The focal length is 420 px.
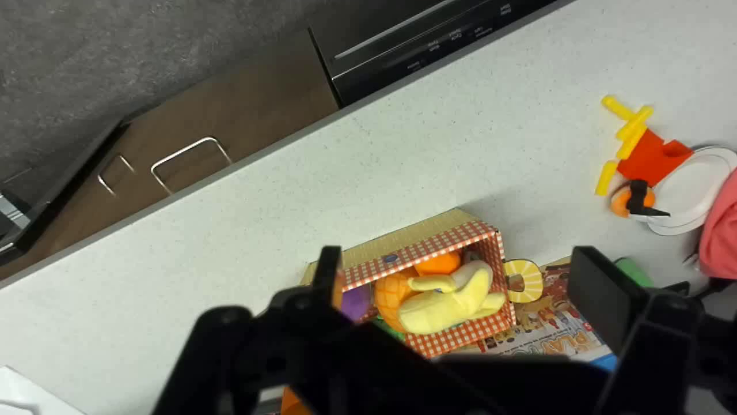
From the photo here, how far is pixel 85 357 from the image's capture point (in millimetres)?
608

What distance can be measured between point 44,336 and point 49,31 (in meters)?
0.89

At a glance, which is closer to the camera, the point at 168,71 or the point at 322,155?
the point at 322,155

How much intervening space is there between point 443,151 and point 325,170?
15.2 centimetres

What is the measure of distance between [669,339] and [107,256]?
59.2 cm

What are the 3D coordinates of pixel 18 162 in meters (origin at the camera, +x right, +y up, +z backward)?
(-1.033, 0.133, -1.243)

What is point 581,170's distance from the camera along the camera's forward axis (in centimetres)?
59.5

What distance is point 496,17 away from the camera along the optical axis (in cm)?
50.3

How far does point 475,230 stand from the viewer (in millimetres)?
502

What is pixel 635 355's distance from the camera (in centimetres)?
8.8

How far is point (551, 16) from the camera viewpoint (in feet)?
1.53

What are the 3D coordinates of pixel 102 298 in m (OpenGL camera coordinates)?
(-0.356, -0.121, -0.562)

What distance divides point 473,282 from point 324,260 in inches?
14.74

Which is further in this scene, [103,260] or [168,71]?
[168,71]

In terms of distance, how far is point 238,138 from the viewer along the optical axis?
2.039 ft

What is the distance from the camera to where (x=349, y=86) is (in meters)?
0.55

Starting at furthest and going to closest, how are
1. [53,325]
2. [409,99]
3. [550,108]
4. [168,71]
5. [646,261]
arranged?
[168,71], [646,261], [53,325], [550,108], [409,99]

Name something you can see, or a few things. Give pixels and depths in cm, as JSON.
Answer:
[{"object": "toy banana", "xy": [437, 308], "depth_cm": 48.9}]
